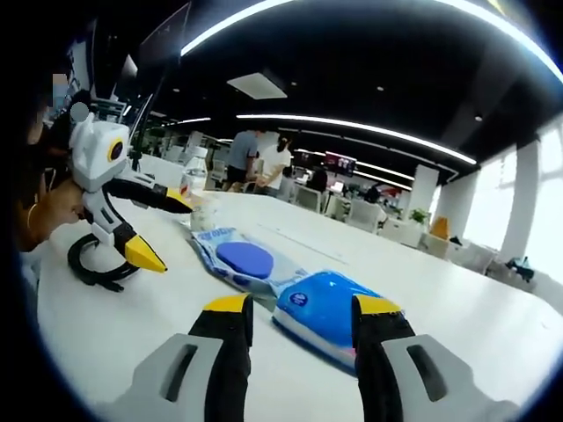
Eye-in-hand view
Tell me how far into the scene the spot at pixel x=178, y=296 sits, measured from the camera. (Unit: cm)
around 17.0 centimetres
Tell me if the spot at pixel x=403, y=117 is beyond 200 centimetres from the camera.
yes
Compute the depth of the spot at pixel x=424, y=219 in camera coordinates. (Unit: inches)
around 119.8 inches
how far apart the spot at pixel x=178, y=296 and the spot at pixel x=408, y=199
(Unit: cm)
around 581.2 centimetres
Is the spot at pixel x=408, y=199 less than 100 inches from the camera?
no
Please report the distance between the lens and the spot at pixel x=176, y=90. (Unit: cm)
around 356.4 centimetres
